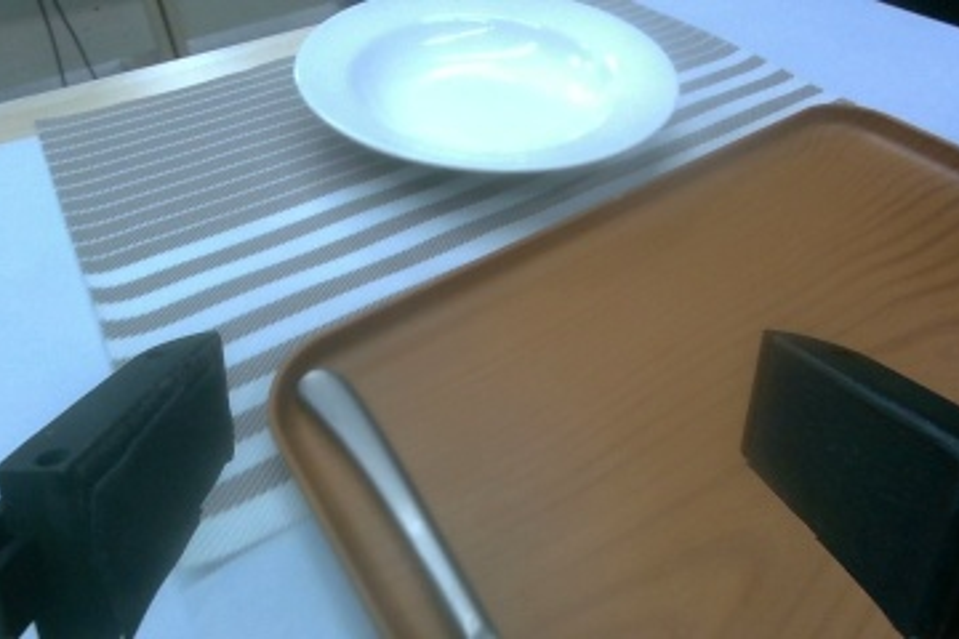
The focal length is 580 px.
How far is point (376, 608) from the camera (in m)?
0.160
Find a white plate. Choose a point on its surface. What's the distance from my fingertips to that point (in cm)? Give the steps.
Where the fingertips would meet: at (478, 358), depth ≈ 11.4 cm
White plate: at (478, 86), depth ≈ 35.7 cm
Forward = object depth - fingertip depth = 35.7 - 11.4 = 24.3 cm
Right of the fingertips ≈ 2.1 cm
Down from the fingertips ≈ -15.2 cm
Total distance = sqrt(forward^2 + right^2 + down^2) = sqrt(24.3^2 + 2.1^2 + (-15.2)^2) = 28.7 cm
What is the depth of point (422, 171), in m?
0.311
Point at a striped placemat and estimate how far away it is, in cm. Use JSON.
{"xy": [251, 224], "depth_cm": 28.0}
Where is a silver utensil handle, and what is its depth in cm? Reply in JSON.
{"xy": [328, 395], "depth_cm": 21.1}
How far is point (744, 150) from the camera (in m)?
0.313
